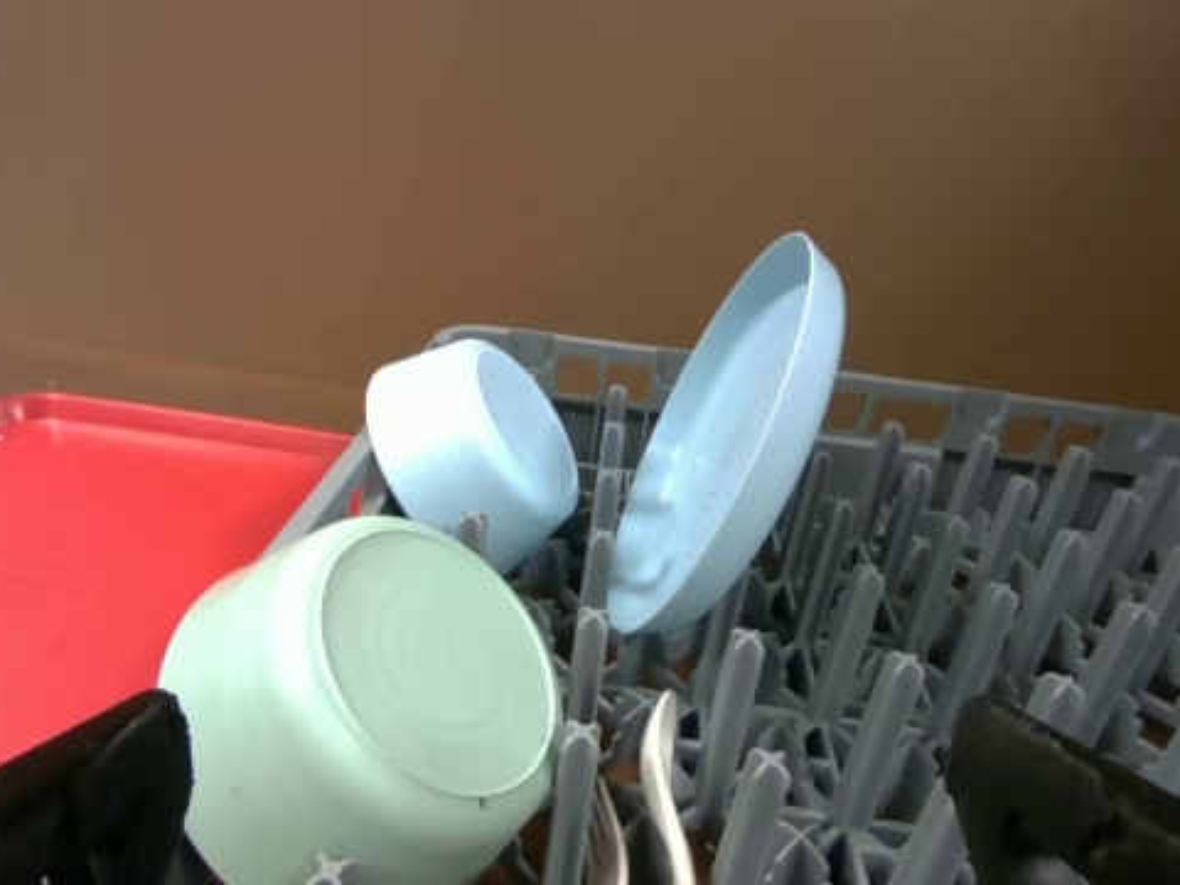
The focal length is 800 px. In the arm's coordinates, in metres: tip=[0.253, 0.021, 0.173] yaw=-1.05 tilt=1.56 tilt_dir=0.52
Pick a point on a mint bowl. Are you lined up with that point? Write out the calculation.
Mint bowl: at (382, 664)
Where the gripper would land if lowered straight down: below the picture
Offset right in the picture ≈ -0.042 m
Offset up in the picture ≈ 0.091 m
Picture right, in the arm's axes = (cos(yaw), sin(yaw)) = (cos(-1.05), sin(-1.05)) = (0.498, -0.867)
Picture up, in the arm's axes = (-sin(yaw), cos(yaw)) = (0.867, 0.498)
Move = offset right * picture right + offset up * picture up = -0.042 * (0.498, -0.867) + 0.091 * (0.867, 0.498) = (0.058, 0.082) m
Target = tip + move = (0.253, 0.021) + (0.058, 0.082) = (0.311, 0.103) m
Length of the move = sqrt(0.058^2 + 0.082^2) = 0.100 m
Lined up (within 0.02 m)? 0.100 >= 0.02, so no
